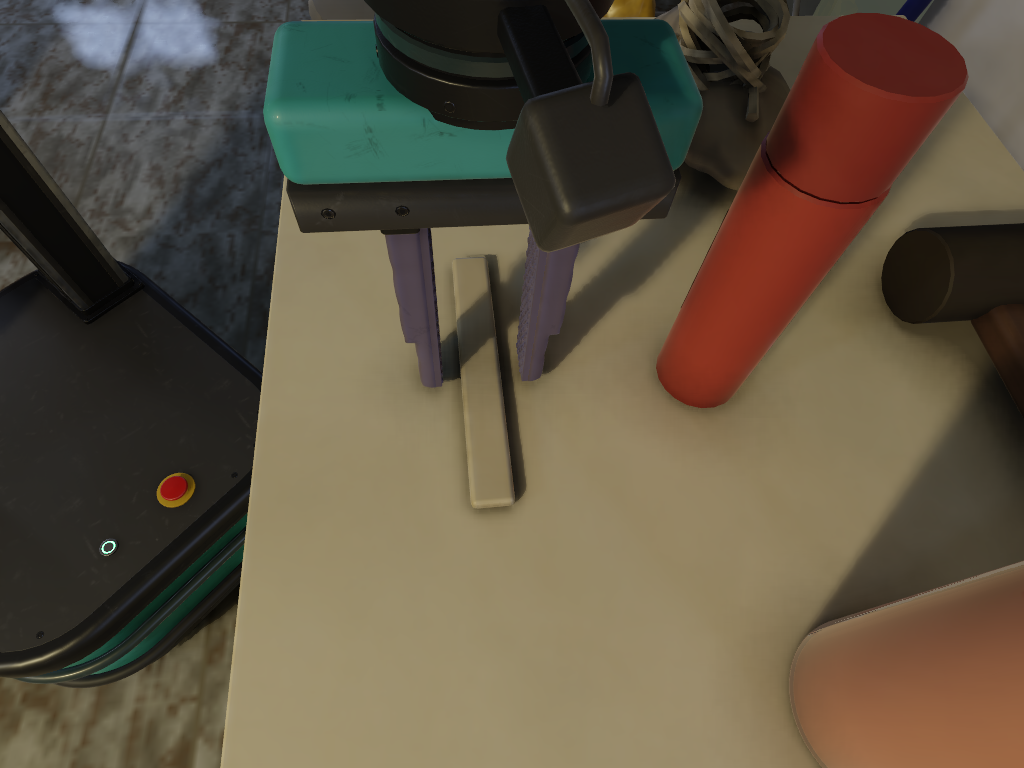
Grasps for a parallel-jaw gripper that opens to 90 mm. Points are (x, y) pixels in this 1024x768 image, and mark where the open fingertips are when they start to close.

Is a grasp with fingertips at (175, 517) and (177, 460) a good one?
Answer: Yes

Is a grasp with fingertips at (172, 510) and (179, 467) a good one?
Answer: Yes

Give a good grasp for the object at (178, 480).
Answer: [[151, 510], [198, 469]]

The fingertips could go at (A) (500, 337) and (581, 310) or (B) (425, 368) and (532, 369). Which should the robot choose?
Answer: B

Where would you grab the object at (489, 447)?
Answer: [[440, 374], [518, 369]]

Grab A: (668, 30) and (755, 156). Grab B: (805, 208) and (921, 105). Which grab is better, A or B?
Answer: B

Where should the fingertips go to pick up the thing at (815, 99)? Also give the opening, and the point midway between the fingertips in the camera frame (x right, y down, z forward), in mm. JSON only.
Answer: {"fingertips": [[749, 100], [937, 181]], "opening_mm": 68, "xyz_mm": [114, -85, 210]}

